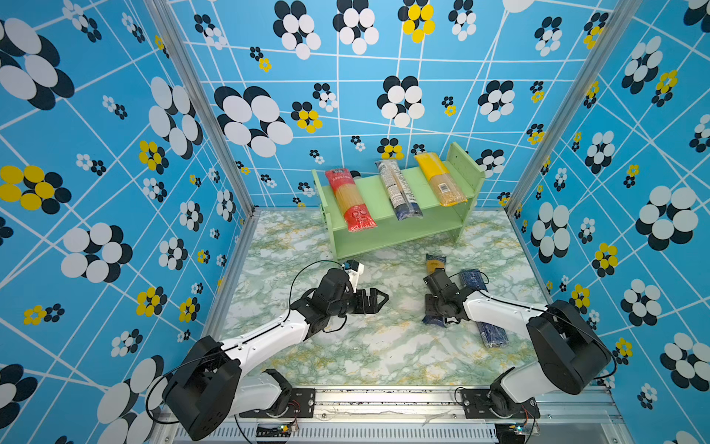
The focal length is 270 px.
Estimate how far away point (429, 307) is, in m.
0.837
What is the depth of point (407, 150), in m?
1.053
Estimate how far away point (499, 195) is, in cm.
121.0
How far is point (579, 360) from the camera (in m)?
0.442
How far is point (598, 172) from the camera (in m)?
0.801
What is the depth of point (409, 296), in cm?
95.4
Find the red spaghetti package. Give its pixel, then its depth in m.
(357, 216), 0.769 m
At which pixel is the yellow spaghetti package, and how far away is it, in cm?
(449, 194), 84.5 cm
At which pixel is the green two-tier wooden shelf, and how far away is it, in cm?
(442, 224), 99.1 cm
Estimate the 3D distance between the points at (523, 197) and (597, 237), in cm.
37.9
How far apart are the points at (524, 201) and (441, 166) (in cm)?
49.1
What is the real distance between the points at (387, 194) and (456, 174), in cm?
28.0
